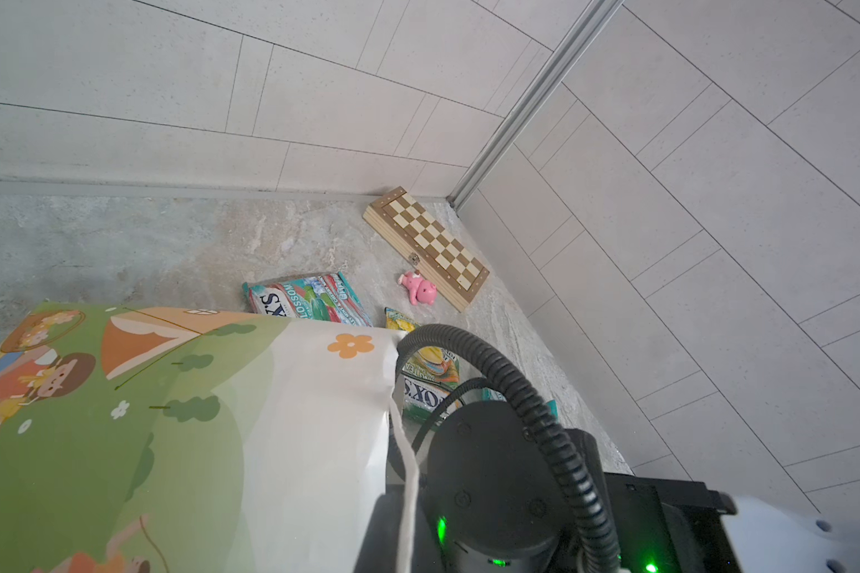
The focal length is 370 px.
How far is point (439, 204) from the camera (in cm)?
88.2
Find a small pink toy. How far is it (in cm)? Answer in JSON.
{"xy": [422, 288], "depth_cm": 62.0}
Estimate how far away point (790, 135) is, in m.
0.53
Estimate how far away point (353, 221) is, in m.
0.65
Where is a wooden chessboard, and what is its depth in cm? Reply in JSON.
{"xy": [396, 214], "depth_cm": 68.4}
